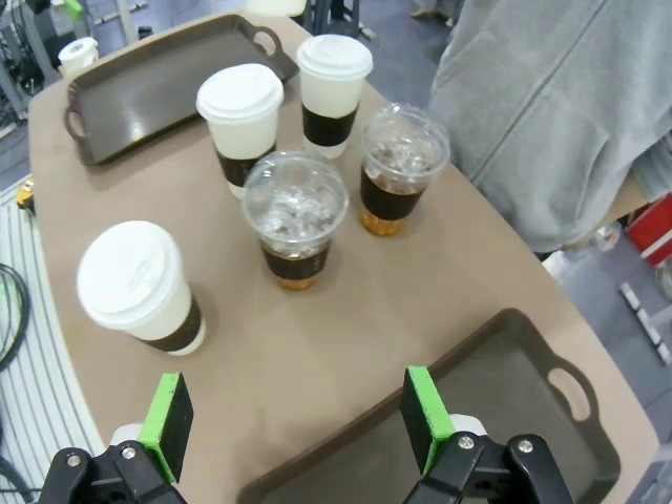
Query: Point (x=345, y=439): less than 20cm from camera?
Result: no
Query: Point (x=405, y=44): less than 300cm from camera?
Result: yes
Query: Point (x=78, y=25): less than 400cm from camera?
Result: yes
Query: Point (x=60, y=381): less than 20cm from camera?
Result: no
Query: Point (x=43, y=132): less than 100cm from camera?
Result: yes
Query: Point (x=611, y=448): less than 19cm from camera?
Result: no
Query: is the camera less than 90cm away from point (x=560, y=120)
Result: yes
